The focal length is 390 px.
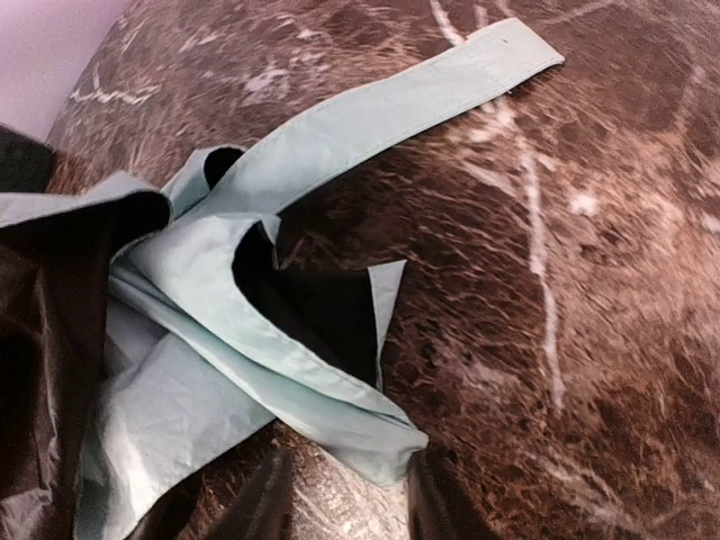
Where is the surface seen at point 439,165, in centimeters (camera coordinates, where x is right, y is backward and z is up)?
(3.1, -12.6, 3.6)

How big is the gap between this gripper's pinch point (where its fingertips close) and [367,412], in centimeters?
1.6

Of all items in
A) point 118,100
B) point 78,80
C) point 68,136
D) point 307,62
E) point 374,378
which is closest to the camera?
point 374,378

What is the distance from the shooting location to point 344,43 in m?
0.160

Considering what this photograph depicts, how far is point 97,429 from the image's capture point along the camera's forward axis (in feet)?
0.312

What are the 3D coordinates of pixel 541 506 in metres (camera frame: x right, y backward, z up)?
(0.056, -0.089, -0.069)

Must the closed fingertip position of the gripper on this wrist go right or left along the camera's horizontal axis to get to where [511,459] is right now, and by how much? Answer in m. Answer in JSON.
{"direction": "right", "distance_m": 0.047}

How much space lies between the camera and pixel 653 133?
0.304 feet

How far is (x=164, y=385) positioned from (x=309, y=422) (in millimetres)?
44

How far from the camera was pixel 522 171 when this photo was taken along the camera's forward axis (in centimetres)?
11.2

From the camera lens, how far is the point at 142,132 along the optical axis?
0.233m

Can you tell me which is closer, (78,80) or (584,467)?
(584,467)

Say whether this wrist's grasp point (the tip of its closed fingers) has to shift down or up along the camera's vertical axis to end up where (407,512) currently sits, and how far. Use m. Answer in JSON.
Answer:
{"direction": "down", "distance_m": 0.026}

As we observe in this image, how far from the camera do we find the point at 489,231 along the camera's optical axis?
11.4 cm

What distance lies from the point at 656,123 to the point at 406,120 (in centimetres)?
8.9

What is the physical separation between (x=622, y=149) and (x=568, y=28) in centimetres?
5.6

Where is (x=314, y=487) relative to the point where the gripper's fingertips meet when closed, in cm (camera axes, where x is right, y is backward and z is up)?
(-1.3, -3.0, -2.6)

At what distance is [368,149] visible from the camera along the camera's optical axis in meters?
0.134

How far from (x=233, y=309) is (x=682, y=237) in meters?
0.131

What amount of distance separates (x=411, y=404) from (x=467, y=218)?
6.1cm

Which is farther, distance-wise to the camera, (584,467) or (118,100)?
(118,100)

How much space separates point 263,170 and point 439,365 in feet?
0.301

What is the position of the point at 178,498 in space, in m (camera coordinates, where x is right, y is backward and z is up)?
(-0.080, -0.145, -0.106)

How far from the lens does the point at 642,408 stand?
0.270 feet

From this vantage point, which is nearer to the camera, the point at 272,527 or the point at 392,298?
the point at 272,527

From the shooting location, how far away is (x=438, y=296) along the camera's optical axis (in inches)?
4.65

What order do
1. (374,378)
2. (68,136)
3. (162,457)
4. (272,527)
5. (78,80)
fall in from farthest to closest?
(78,80) > (68,136) > (374,378) > (162,457) > (272,527)
